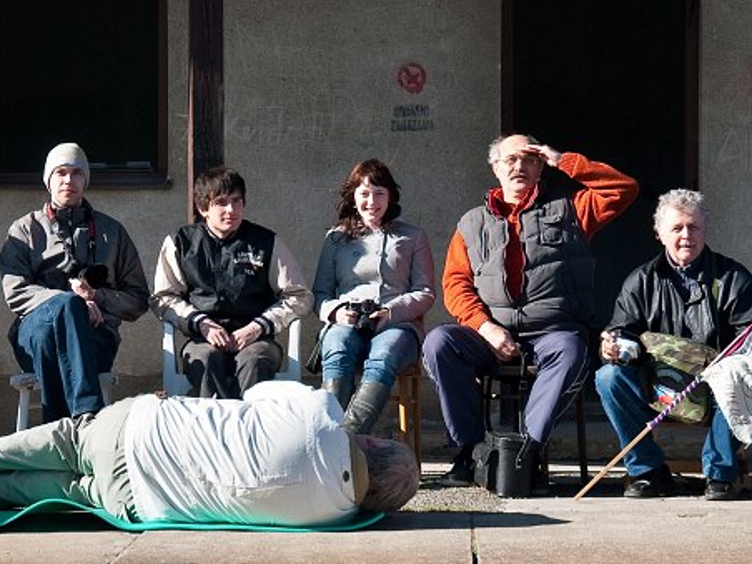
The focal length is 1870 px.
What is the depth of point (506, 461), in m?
7.31
